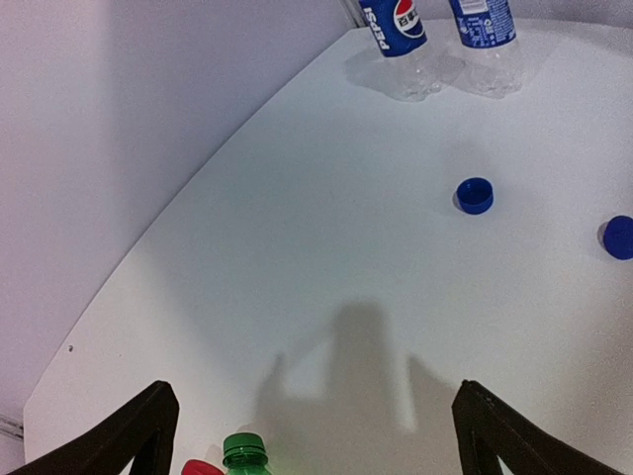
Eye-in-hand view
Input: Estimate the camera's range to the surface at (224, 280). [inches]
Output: 14.0 inches
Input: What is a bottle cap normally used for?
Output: Sealing a bottle
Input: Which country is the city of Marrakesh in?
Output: Marrakesh is in Morocco.
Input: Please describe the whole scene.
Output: A plain white surface sits against a pale wall, with two clear plastic bottles with blue labels at the far side and two blue caps lying nearer. At the bottom, the top of a green bottle and something red peek into view between two dark gripper fingers. Soft shadows fall across the middle of the surface.
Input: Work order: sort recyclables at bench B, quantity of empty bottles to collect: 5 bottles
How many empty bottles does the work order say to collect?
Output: The work order says to collect 5 bottles.
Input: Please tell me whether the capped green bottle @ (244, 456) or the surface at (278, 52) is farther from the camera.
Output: The surface at (278, 52)
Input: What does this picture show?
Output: It shows a white surface with plastic bottles and loose blue caps on it, seen between the dark fingers of a gripper.
